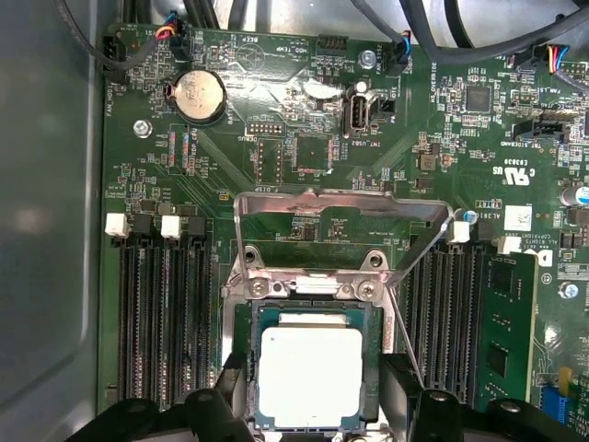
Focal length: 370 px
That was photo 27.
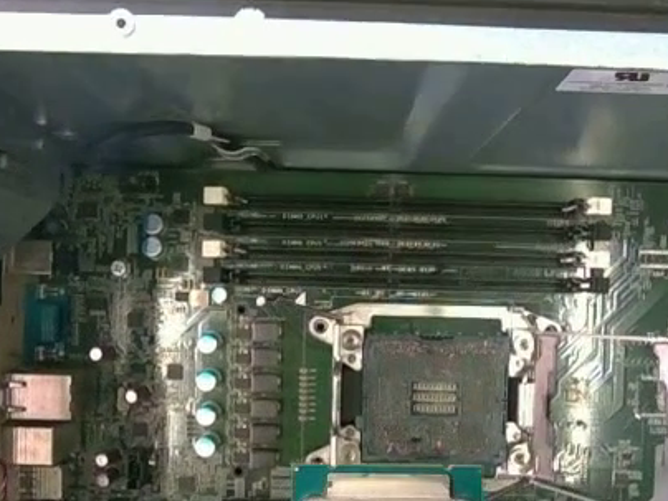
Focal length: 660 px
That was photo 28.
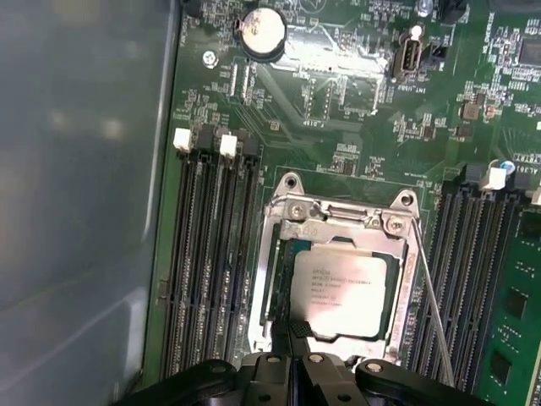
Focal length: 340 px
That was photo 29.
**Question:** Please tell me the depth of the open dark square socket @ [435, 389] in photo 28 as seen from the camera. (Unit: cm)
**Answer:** 26.3 cm

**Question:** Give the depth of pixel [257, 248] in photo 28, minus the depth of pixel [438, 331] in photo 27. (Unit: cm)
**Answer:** 10.2 cm

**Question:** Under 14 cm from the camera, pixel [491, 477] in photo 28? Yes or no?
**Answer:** no

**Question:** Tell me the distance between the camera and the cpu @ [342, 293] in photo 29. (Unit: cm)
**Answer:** 16.0 cm

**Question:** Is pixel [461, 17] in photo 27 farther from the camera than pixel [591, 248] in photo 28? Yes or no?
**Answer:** no

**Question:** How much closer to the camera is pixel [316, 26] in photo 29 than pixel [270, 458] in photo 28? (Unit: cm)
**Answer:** 10.2 cm

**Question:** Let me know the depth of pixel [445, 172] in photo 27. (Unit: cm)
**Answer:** 16.6 cm

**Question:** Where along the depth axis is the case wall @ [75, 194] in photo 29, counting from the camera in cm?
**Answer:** 10.4 cm

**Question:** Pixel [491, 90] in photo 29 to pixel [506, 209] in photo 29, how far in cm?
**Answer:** 5.6 cm

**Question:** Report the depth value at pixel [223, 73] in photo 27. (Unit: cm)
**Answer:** 15.7 cm

